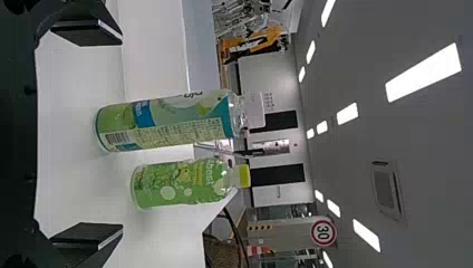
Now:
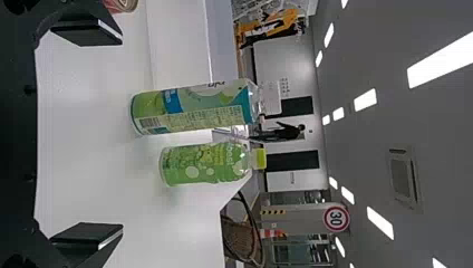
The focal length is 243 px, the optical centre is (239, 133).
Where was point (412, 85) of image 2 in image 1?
[390, 99]
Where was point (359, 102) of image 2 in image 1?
[342, 115]
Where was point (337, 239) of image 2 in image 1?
[325, 253]
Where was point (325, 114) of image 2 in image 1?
[309, 128]
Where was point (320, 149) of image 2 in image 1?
[305, 162]
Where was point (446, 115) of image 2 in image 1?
[424, 128]
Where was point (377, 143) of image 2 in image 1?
[360, 156]
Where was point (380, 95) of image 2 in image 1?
[362, 109]
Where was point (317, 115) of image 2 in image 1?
[301, 129]
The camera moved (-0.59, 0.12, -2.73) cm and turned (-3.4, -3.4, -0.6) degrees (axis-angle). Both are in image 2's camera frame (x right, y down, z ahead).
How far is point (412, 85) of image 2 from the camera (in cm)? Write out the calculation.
Same point in image 1: (390, 99)
Lens distortion: small
Corrected for the turn = (390, 99) rotated by (3.4, 3.4, 0.6) degrees = (413, 84)
Shift in x = 413 - 412 = 1 px, too small to triangulate
Estimated depth ~ 249.8 cm
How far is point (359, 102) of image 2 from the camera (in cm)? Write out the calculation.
Same point in image 1: (342, 115)
Lens distortion: small
Corrected for the turn = (342, 115) rotated by (3.4, 3.4, 0.6) degrees = (360, 101)
Shift in x = 360 - 359 = 1 px, too small to triangulate
Estimated depth ~ 399.3 cm
